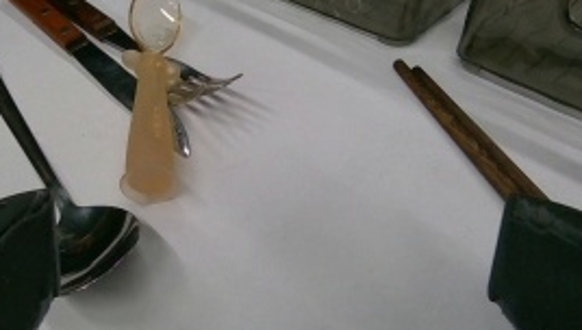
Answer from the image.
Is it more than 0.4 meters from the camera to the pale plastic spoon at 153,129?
no
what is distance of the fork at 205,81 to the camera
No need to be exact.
~0.22 meters
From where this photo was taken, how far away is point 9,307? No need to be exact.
~0.06 meters
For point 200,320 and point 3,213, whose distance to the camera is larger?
point 200,320
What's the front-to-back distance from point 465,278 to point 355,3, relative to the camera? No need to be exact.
~0.08 meters
